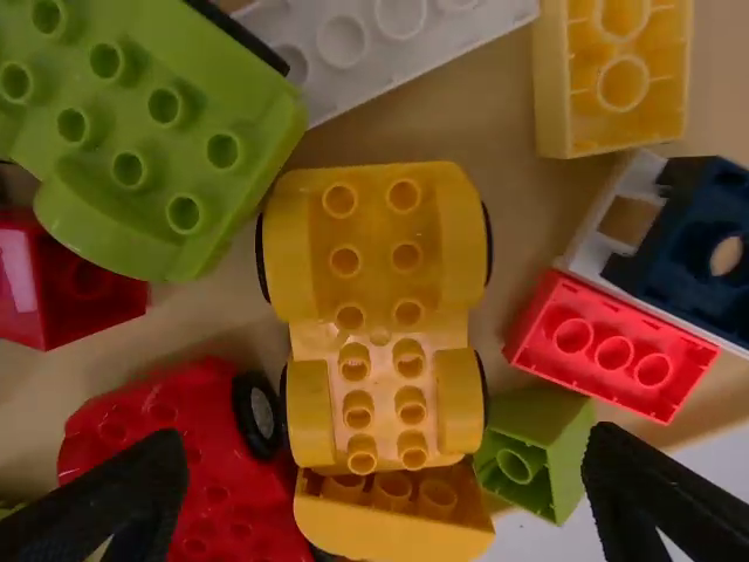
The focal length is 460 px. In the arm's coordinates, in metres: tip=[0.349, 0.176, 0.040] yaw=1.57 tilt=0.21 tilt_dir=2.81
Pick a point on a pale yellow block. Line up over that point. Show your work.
Pale yellow block: at (614, 76)
Going straight down, the gripper lands at: (376, 365)
Offset right in the picture ≈ 0.063 m
Offset up in the picture ≈ 0.080 m
Picture right, in the arm's axes = (cos(yaw), sin(yaw)) = (cos(1.57), sin(1.57)) = (0.001, 1.000)
Picture up, in the arm's axes = (-sin(yaw), cos(yaw)) = (-1.000, 0.001)
Move = offset right × picture right + offset up × picture up = 0.063 × (0.001, 1.000) + 0.080 × (-1.000, 0.001) = (-0.080, 0.063) m
Goal = tip + move = (0.349, 0.176) + (-0.080, 0.063) = (0.269, 0.239) m
Distance to move = √((-0.080)² + 0.063²) = 0.102 m
Lined up before the move (within 0.02 m)? 0.102 ≥ 0.02, so no
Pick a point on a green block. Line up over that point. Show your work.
Green block: at (533, 450)
Going straight down, the gripper lands at: (376, 365)
Offset right in the picture ≈ 0.051 m
Offset up in the picture ≈ -0.032 m
Picture right, in the arm's axes = (cos(yaw), sin(yaw)) = (cos(1.57), sin(1.57)) = (0.001, 1.000)
Picture up, in the arm's axes = (-sin(yaw), cos(yaw)) = (-1.000, 0.001)
Move = offset right × picture right + offset up × picture up = 0.051 × (0.001, 1.000) + (-0.032) × (-1.000, 0.001) = (0.032, 0.051) m
Goal = tip + move = (0.349, 0.176) + (0.032, 0.051) = (0.381, 0.227) m
Distance to move = √(0.032² + 0.051²) = 0.060 m
Lined up before the move (within 0.02 m)? 0.060 ≥ 0.02, so no
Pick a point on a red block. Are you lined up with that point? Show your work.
Red block: at (611, 344)
Going straight down, the gripper lands at: (376, 365)
Offset right in the picture ≈ 0.079 m
Offset up in the picture ≈ 0.000 m
Picture right, in the arm's axes = (cos(yaw), sin(yaw)) = (cos(1.57), sin(1.57)) = (0.001, 1.000)
Picture up, in the arm's axes = (-sin(yaw), cos(yaw)) = (-1.000, 0.001)
Move = offset right × picture right + offset up × picture up = 0.079 × (0.001, 1.000) + 0.000 × (-1.000, 0.001) = (0.000, 0.079) m
Goal = tip + move = (0.349, 0.176) + (0.000, 0.079) = (0.349, 0.255) m
Distance to move = √(0.000² + 0.079²) = 0.079 m
Lined up (within 0.02 m)? 0.079 ≥ 0.02, so no
